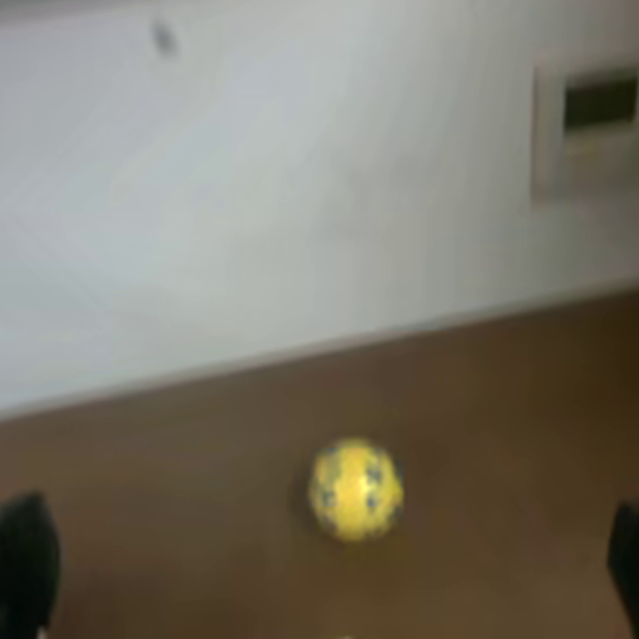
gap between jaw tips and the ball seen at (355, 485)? 0.313 m.
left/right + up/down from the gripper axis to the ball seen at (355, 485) Right: 0.009 m and down: 0.202 m.
